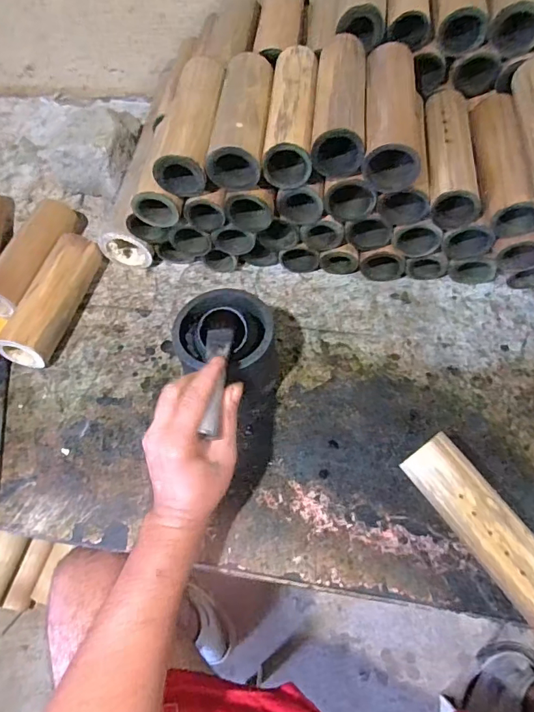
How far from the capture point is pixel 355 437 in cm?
49.8

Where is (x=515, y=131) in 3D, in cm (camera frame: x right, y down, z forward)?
(27.5, -24.9, 49.7)

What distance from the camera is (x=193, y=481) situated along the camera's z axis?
371 mm

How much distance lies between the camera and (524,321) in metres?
0.560

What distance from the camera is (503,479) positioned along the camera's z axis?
470mm

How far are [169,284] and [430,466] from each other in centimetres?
41.3

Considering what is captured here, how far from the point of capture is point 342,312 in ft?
1.908

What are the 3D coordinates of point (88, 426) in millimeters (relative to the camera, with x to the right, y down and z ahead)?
(-206, 82, 518)

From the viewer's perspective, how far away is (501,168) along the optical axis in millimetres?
490

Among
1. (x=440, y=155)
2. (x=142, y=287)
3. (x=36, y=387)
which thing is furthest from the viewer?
(x=142, y=287)

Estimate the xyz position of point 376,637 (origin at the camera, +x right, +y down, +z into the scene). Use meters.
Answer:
(0.210, 0.539, 0.859)

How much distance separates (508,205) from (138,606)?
0.513 metres

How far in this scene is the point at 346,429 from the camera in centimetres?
50.4

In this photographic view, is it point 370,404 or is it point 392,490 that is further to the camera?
point 370,404

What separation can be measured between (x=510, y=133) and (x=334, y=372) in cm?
33.2

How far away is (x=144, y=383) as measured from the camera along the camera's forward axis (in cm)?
54.0

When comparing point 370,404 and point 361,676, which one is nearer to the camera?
point 370,404

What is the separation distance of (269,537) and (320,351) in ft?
0.742

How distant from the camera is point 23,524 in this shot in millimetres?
466

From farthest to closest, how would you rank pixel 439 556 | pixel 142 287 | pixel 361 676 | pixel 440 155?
pixel 361 676, pixel 142 287, pixel 440 155, pixel 439 556

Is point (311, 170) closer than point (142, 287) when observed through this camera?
Yes

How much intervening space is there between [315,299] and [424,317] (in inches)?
5.55

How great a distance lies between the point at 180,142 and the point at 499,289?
43.5 cm
